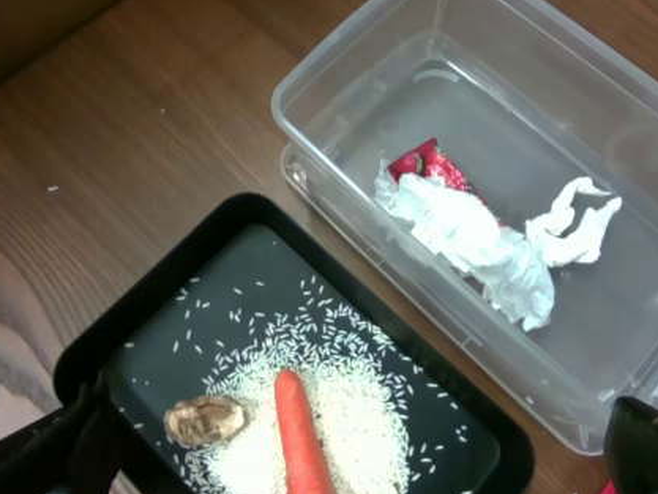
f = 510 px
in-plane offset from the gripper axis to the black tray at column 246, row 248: 9 cm to the left; 10 cm down
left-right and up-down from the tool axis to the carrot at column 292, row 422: 5 cm to the left; 18 cm down
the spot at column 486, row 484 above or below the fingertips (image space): below
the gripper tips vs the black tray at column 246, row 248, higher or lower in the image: lower
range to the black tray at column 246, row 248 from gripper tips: 31 cm
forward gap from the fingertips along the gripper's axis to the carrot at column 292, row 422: 18 cm
